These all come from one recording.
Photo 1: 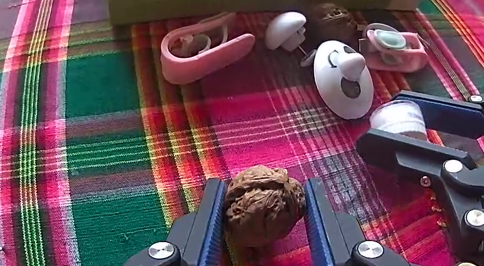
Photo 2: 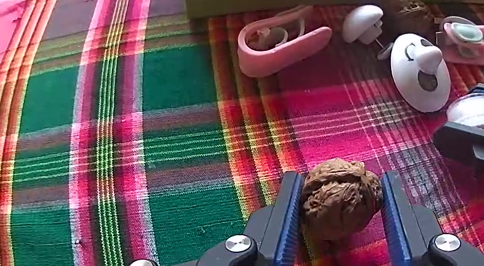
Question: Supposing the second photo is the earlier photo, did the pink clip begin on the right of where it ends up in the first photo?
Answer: yes

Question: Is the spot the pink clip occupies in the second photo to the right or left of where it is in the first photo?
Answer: right

